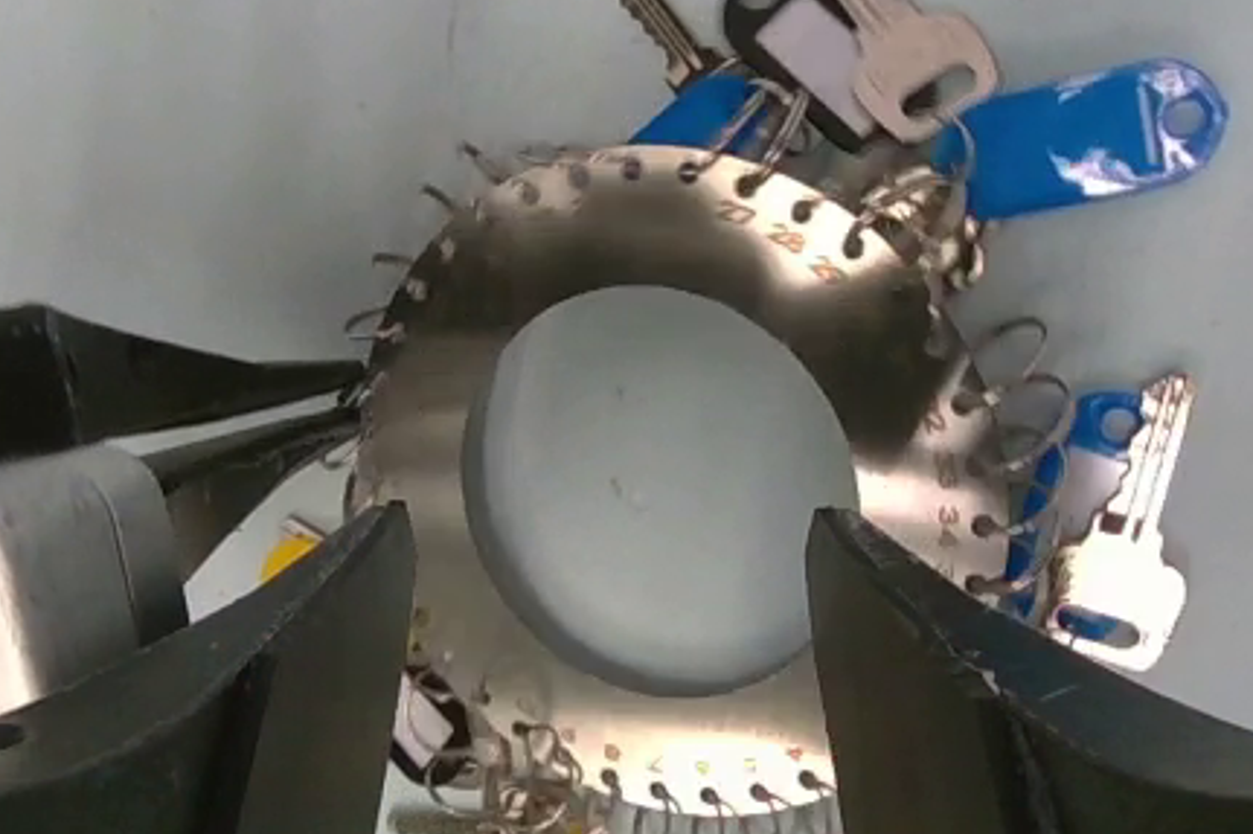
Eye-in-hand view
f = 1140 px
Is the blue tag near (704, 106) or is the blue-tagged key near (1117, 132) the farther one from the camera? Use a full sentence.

Ranking the blue tag near (704, 106) and the blue-tagged key near (1117, 132) by depth, the farther comes out as the blue tag.

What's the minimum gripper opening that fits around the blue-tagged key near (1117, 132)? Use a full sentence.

Side to side, the width of the blue-tagged key near (1117, 132) is about 0.022 m.

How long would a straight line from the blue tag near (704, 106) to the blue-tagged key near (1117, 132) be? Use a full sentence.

As the crow flies, the blue tag near (704, 106) to the blue-tagged key near (1117, 132) is 0.078 m.

